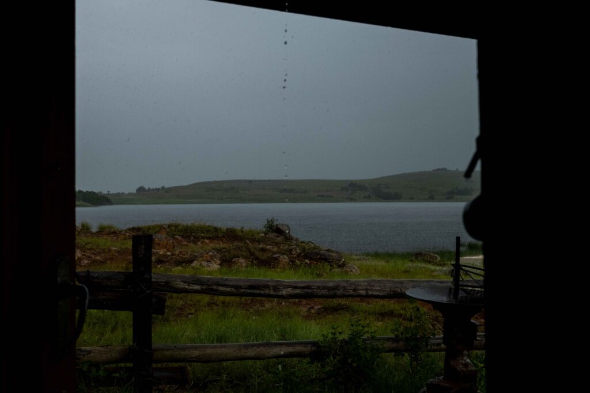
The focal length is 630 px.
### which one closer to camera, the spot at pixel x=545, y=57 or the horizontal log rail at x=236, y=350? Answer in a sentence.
When the spot at pixel x=545, y=57 and the horizontal log rail at x=236, y=350 are compared by distance to the camera, the closer is the spot at pixel x=545, y=57.

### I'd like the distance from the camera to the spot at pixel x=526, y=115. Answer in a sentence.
The spot at pixel x=526, y=115 sits 2.22 m from the camera.

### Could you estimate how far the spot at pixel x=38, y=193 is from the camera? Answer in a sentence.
The camera sees the spot at pixel x=38, y=193 at a depth of 2.31 m.

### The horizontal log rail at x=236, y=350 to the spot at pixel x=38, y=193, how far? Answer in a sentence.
The spot at pixel x=38, y=193 lies at a distance from the horizontal log rail at x=236, y=350 of about 2.05 m.

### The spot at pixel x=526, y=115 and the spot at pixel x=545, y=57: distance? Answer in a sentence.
The vector from the spot at pixel x=526, y=115 to the spot at pixel x=545, y=57 has a length of 0.21 m.

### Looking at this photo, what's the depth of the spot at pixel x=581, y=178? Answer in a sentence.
The estimated depth of the spot at pixel x=581, y=178 from the camera is 2.16 m.

